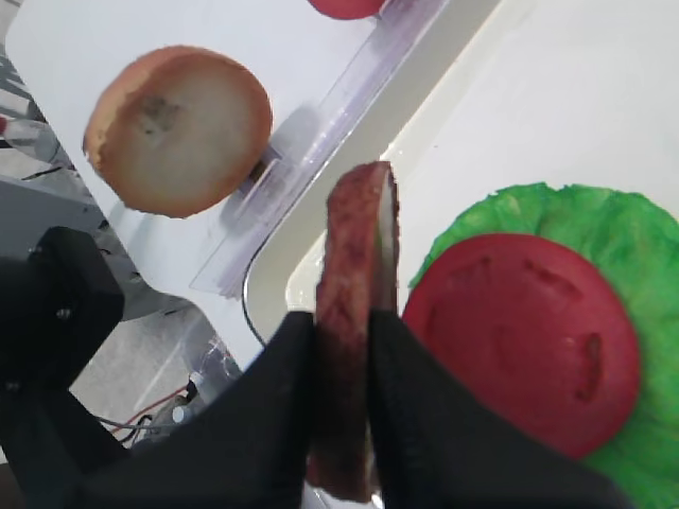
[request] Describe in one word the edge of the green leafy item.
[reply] Ruffled
[request] What is the Euclidean distance between the patty at <355, 266> and the spot at <68, 83>, in mm? No need to be exact.
[reply] about 444 mm
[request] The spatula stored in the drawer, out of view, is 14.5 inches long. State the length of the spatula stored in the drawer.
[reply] 14.5 inches
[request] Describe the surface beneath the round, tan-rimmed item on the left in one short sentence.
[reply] It is on a smooth white surface.
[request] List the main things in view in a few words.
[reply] Bun piece, brown patty, tomato slice, lettuce, pale tray, black gripper
